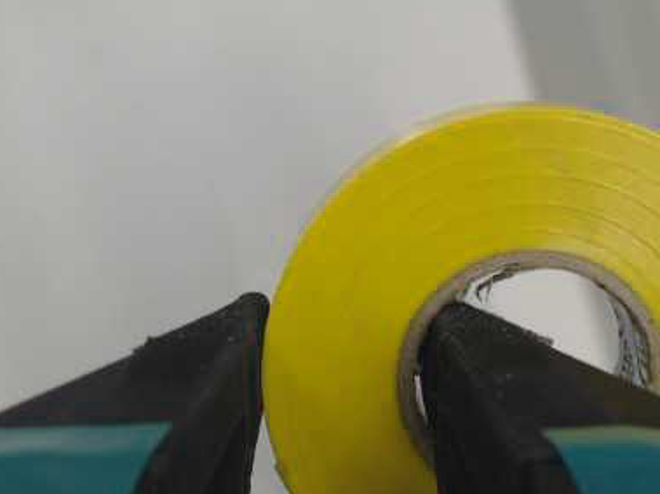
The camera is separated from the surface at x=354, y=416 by 14.4 centimeters.
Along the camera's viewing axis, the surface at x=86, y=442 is 10.2 centimeters out.
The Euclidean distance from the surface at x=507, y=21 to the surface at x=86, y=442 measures 17.0 centimeters.
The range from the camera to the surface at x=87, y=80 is 28.0 centimeters.
